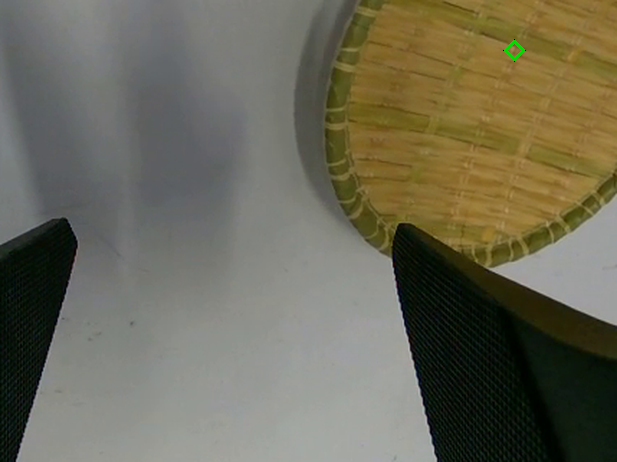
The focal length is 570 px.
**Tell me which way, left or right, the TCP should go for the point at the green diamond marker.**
right

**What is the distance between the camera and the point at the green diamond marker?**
23.6 cm

